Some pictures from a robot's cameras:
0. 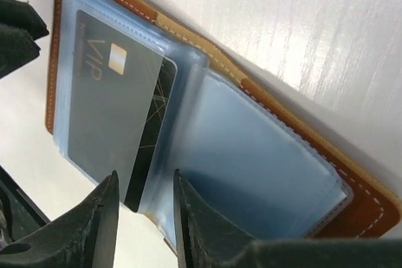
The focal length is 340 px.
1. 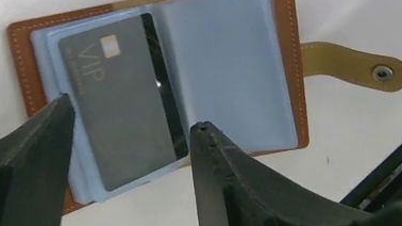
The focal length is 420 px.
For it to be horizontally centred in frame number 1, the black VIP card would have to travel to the right.
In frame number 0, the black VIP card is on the left.
